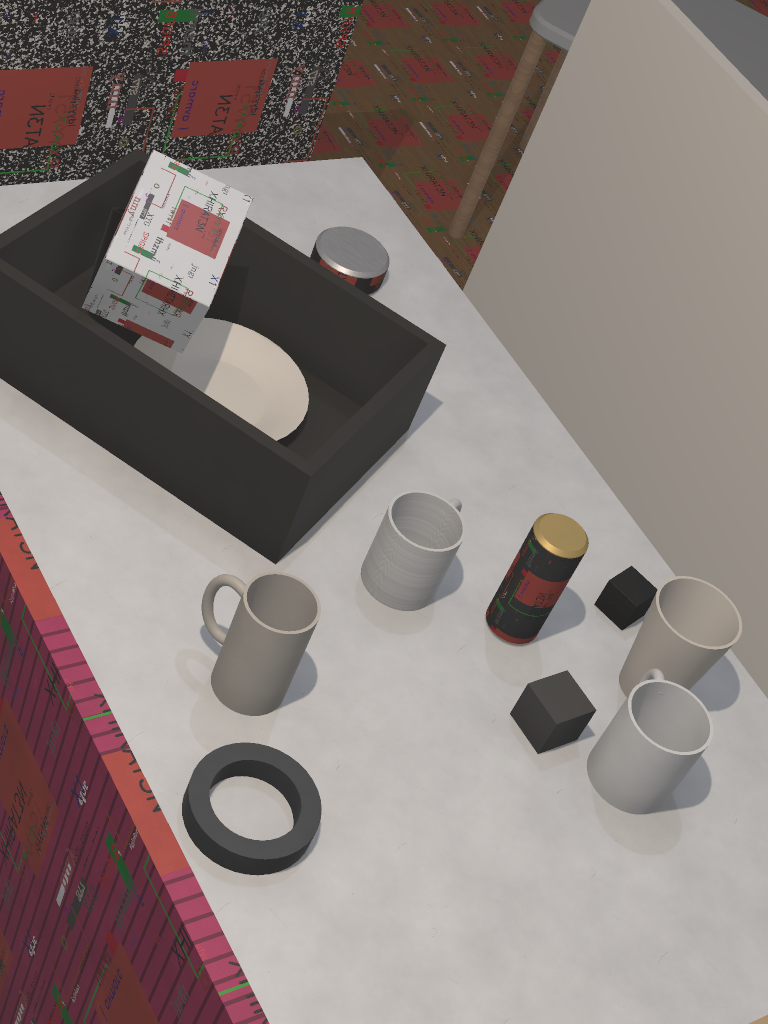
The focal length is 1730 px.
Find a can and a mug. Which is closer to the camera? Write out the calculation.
Can: pixel (352, 257), depth ≈ 189.6 cm
Mug: pixel (640, 761), depth ≈ 148.4 cm
Compare the depths: 148.4 < 189.6
Answer: mug
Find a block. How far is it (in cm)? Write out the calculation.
Position in the image: (626, 597)
Edges: (608, 616), (645, 578)
Apparent size = √((645 − 608)² + (616 − 578)²) = 53 px
True size ≈ 5.1 cm
Depth = focal length × true size / apparent size = 1730 × 5.1 / 53 = 166.5 cm
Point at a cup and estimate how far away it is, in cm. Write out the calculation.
Position in the image: (691, 619)
Edges: (640, 627), (716, 661)
Apparent size = √((716 − 640)² + (661 − 627)²) = 83 px
True size ≈ 7.4 cm
Depth = focal length × true size / apparent size = 1730 × 7.4 / 83 = 154.2 cm
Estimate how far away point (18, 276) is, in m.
1.579
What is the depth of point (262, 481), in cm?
155.2
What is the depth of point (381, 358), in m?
1.735
